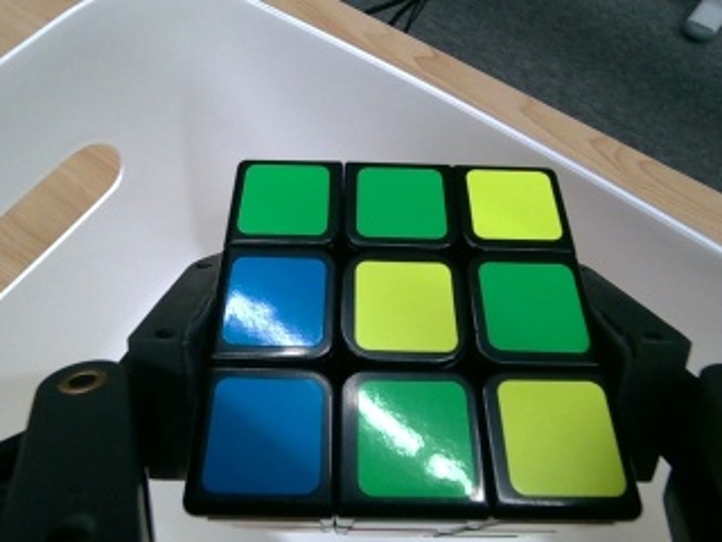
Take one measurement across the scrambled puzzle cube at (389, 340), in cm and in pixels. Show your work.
Physical size: about 6.1 cm
Opposite edges: (213, 338), (594, 344)
Size in the image = sqrt((594 - 213)^2 + (344 - 338)^2) = 381 px
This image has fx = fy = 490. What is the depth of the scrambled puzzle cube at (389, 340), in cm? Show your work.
Distance from the camera = focal length * physical size / size in the image = 490 * 6.1 / 381 = 7.8 cm
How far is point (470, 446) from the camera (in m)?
0.068
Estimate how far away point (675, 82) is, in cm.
110.0
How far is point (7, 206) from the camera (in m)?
0.156
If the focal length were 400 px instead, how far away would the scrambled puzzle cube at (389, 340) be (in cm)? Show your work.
Distance from the camera = focal length * physical size / size in the image = 400 * 6.1 / 381 = 6.4 cm
